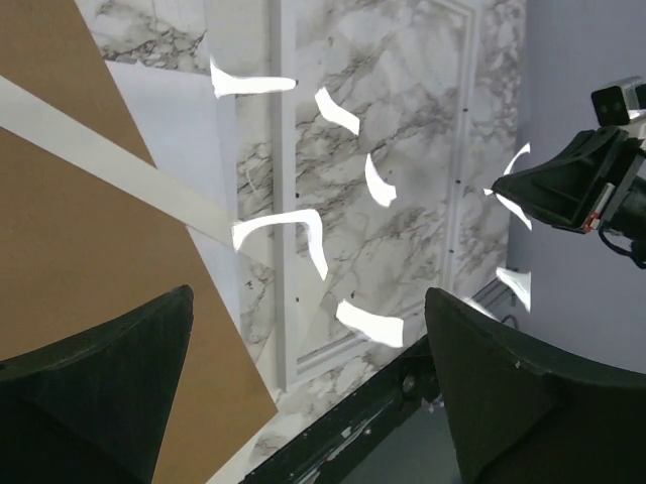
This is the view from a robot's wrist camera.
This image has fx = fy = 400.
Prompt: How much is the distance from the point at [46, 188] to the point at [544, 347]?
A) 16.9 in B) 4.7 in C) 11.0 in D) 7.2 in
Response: C) 11.0 in

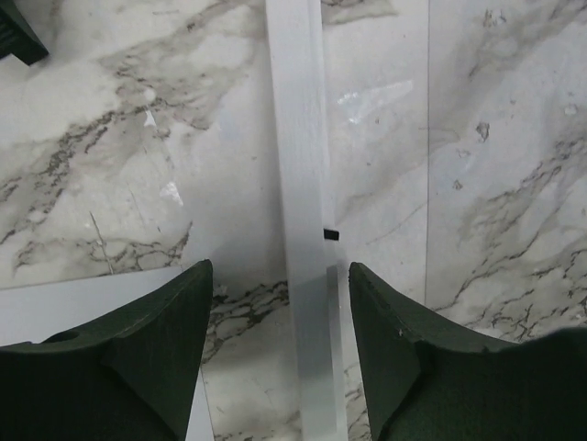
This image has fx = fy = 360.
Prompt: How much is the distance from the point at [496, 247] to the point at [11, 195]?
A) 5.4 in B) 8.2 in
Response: B) 8.2 in

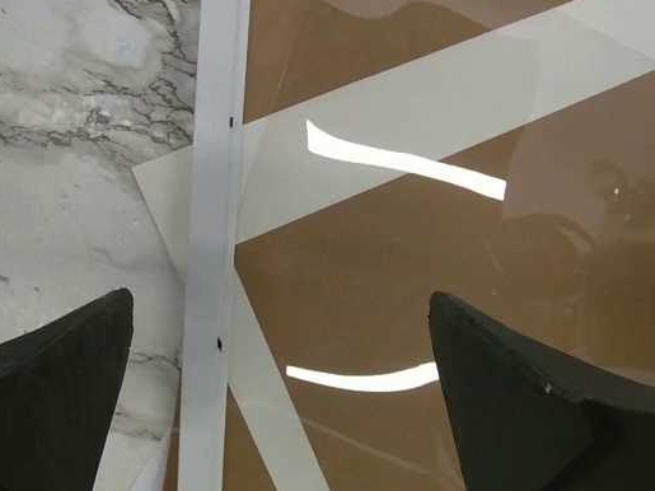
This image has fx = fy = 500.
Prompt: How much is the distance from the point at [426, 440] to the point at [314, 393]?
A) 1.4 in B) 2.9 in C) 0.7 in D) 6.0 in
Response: B) 2.9 in

